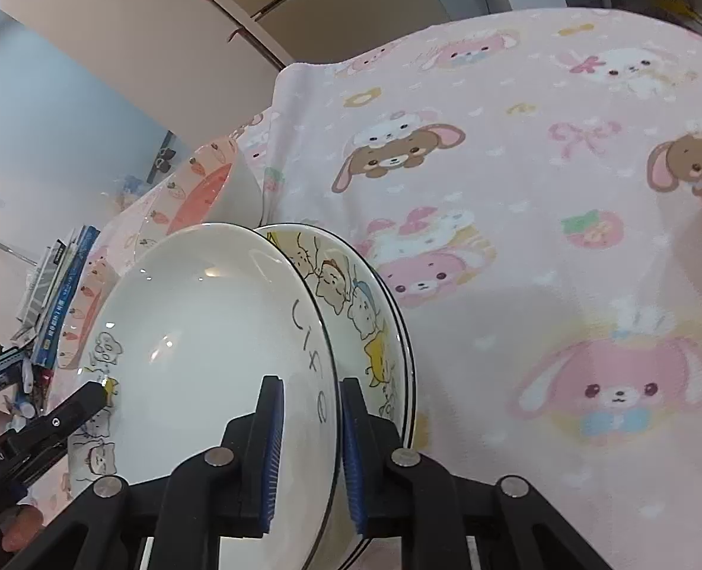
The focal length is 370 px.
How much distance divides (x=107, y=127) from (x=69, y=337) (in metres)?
3.24

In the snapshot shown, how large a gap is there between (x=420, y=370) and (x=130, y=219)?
1.742 ft

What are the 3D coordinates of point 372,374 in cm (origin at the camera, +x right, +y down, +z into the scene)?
(0.9, 3.6, 14.3)

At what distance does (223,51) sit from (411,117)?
5.055 ft

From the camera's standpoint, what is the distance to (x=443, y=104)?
22.8cm

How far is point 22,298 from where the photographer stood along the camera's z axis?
1.712ft

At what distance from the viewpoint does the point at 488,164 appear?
7.38 inches

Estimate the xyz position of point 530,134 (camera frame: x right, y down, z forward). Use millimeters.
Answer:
(106, -86, 180)

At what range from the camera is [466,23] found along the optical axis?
0.26 metres

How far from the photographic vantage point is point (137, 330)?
0.19m

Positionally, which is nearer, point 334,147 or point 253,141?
point 334,147

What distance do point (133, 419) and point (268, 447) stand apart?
0.15 metres

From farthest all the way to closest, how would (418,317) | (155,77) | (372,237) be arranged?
(155,77) > (372,237) > (418,317)

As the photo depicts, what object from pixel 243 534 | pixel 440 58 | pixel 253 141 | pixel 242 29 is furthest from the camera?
pixel 242 29

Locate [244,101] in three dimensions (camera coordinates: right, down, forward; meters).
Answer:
(-0.495, -0.909, 1.570)

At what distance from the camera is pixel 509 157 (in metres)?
0.18

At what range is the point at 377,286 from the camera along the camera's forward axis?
0.452 ft

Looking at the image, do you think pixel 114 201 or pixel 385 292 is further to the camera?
pixel 114 201

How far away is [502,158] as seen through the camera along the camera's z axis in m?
0.18

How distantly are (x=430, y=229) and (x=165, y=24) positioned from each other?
5.521 ft

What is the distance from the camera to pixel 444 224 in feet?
0.61

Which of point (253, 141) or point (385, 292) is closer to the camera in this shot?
point (385, 292)

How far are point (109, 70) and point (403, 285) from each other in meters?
1.92
